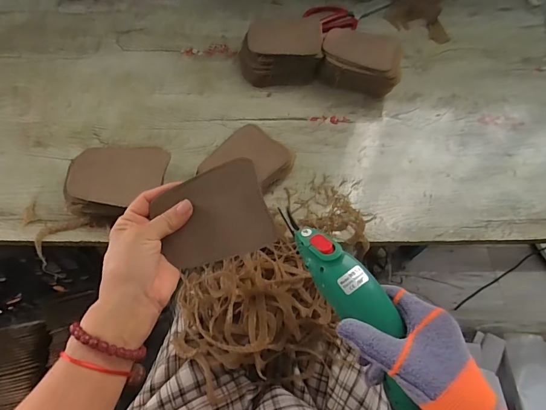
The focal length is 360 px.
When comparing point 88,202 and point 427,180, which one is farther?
point 427,180

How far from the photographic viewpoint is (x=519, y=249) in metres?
1.067

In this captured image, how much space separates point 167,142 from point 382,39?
409 millimetres

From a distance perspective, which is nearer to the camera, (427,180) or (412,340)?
(412,340)

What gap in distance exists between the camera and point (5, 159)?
521mm

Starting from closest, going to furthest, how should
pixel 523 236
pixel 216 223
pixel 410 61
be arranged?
pixel 216 223
pixel 523 236
pixel 410 61

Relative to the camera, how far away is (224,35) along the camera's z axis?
0.688 m

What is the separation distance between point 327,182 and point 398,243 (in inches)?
5.17

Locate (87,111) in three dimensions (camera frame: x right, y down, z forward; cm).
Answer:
(-29.6, -14.9, 57.3)

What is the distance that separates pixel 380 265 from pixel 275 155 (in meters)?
0.652

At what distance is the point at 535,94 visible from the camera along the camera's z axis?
646mm

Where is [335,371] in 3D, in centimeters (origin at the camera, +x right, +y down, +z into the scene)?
(7.3, 19.5, 42.0)

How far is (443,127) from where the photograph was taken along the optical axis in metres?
0.603

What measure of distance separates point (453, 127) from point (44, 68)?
70.4 cm

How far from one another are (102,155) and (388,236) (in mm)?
401

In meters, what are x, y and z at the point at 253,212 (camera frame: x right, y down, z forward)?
(-0.018, 0.007, 0.343)

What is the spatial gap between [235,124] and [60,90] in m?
0.294

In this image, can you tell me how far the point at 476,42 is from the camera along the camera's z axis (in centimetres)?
70.2

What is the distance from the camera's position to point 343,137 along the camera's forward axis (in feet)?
1.895

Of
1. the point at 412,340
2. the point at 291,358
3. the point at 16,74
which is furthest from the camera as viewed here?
the point at 16,74

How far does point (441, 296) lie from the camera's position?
1028 millimetres

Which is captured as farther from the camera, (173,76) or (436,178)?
(173,76)

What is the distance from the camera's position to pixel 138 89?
23.55 inches
